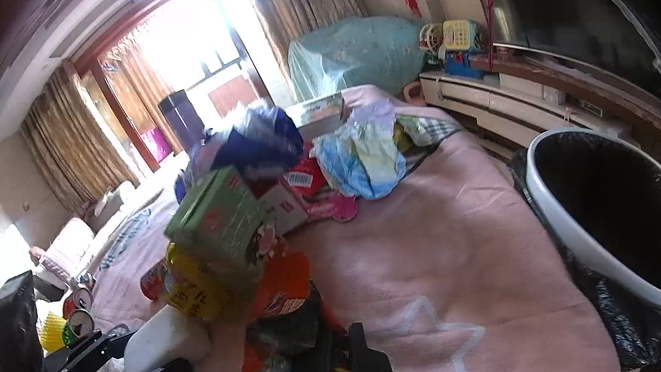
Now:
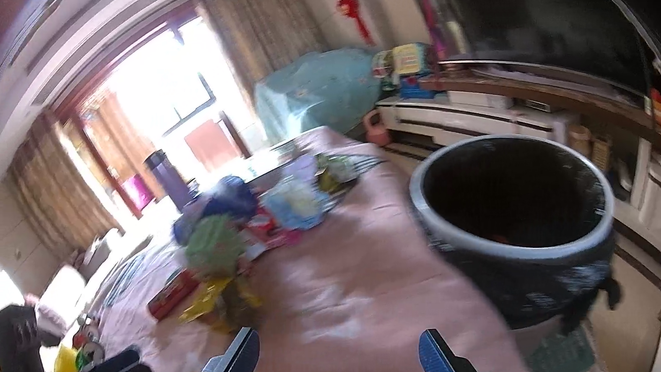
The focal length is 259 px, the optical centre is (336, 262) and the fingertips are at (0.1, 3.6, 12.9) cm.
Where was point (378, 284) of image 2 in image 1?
[493, 306]
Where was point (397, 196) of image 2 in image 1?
[502, 178]
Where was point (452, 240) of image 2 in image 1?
[598, 263]
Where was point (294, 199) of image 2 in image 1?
[364, 152]
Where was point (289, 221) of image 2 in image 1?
[350, 182]
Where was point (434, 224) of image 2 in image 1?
[570, 232]
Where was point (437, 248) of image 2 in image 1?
[572, 267]
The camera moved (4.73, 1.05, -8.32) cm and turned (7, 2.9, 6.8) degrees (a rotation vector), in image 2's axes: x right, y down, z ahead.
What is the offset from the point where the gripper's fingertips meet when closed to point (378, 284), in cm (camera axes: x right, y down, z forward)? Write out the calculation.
Match in image 1: (493, 306)
Lens distortion: too large to triangulate
Depth ≈ 19.8 cm
Right of the camera = (x − centre x) × depth ÷ focal length = (378 − 336) × 19.8 ÷ 259 = 3.2 cm
Down from the camera = (y − centre y) × depth ÷ focal length = (284 − 262) × 19.8 ÷ 259 = 1.7 cm
Offset = (right, down, depth) − fingertips = (3.2, 1.7, 19.8) − (0.1, 3.6, 12.9) = (3.1, -1.9, 6.9) cm
Between the fingers? no
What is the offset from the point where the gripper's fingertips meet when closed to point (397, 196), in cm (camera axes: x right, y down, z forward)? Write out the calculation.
Match in image 1: (502, 178)
Lens distortion: too large to triangulate
Depth ≈ 25.3 cm
Right of the camera ≈ 6.2 cm
Down from the camera ≈ -6.8 cm
Offset = (right, down, depth) − fingertips = (6.2, -6.8, 25.3) − (0.1, 3.6, 12.9) = (6.1, -10.4, 12.4) cm
Between the fingers? no
